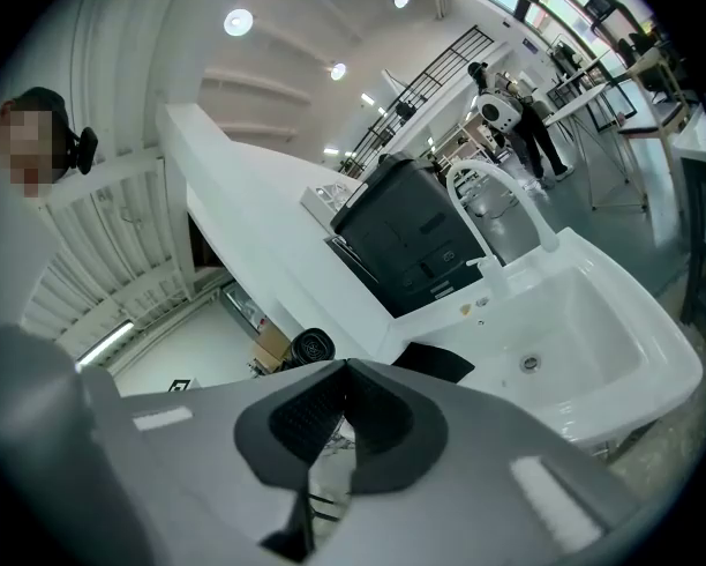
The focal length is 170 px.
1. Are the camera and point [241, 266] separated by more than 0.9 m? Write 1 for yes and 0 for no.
1
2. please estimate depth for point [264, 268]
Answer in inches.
About 25.5 in from the camera.
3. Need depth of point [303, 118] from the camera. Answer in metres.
Around 3.262 m.
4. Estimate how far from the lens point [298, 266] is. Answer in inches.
23.9 in from the camera.
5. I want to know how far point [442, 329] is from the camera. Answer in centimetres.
Maybe 52.9 cm.
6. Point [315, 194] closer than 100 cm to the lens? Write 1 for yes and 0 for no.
0
